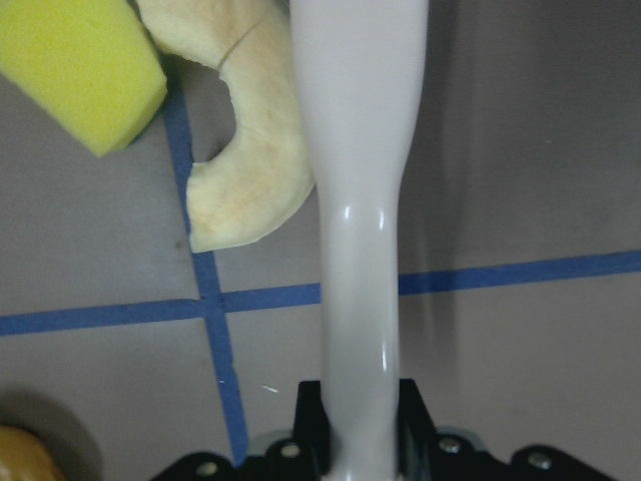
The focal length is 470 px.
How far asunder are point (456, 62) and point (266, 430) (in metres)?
0.186

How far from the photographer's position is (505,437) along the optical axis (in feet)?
0.748

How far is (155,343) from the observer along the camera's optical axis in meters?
0.214

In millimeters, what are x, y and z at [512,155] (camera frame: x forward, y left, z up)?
(189, -77, 35)

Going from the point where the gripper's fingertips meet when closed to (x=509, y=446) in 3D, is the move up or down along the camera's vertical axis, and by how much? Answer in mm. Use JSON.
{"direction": "down", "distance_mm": 43}

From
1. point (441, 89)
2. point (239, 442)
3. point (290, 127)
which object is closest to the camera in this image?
point (290, 127)

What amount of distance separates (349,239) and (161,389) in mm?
141

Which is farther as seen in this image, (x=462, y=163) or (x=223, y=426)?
(x=223, y=426)

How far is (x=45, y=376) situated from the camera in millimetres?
219

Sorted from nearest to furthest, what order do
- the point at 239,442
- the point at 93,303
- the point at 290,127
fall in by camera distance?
the point at 290,127, the point at 93,303, the point at 239,442

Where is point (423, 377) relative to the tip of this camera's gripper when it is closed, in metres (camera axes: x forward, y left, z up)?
(0.058, -0.035, -0.006)

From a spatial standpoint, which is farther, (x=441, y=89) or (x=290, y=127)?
(x=441, y=89)

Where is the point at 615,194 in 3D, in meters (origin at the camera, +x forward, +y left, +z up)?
(0.193, -0.122, 0.020)

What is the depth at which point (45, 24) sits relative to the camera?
6.03 inches

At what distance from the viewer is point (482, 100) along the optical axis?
18.3 cm

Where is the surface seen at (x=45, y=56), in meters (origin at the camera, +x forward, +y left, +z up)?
(0.157, 0.094, 0.063)

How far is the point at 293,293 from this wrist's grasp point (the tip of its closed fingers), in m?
0.063

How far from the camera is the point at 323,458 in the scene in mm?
131

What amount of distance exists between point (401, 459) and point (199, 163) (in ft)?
0.426

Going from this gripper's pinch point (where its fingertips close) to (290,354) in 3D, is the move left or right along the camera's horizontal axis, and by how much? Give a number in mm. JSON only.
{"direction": "left", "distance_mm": 26}

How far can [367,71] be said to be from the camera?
0.431ft

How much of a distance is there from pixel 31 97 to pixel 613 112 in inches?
8.69

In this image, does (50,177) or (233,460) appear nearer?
(50,177)

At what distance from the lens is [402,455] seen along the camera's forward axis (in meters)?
0.142

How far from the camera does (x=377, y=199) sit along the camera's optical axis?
0.132 m

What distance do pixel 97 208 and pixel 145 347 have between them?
67 mm

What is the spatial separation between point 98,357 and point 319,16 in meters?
0.179
